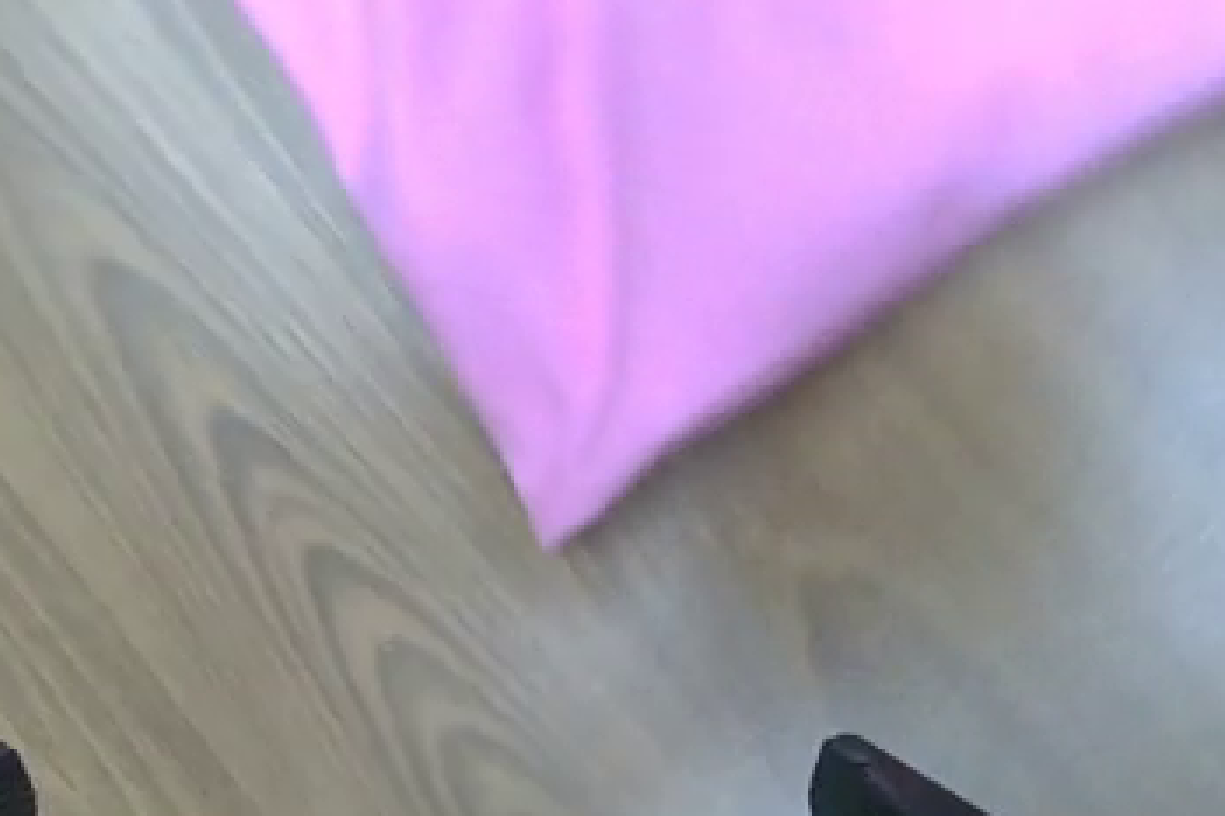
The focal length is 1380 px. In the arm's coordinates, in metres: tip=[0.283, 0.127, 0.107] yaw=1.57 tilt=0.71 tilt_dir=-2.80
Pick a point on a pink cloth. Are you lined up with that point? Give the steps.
Pink cloth: at (680, 40)
Spot straight below the gripper: (577, 595)
Error right in the image ≈ 0.018 m
Error up in the image ≈ 0.086 m
Image right, in the arm's axes = (cos(yaw), sin(yaw)) = (cos(1.57), sin(1.57)) = (0.001, 1.000)
Image up, in the arm's axes = (-sin(yaw), cos(yaw)) = (-1.000, 0.001)
Move = error right × image right + error up × image up = 0.018 × (0.001, 1.000) + 0.086 × (-1.000, 0.001) = (-0.086, 0.018) m
Target = tip + move = (0.283, 0.127) + (-0.086, 0.018) = (0.197, 0.145) m
Length of the move = √((-0.086)² + 0.018²) = 0.088 m
Lined up (within 0.02 m)? 0.088 ≥ 0.02, so no
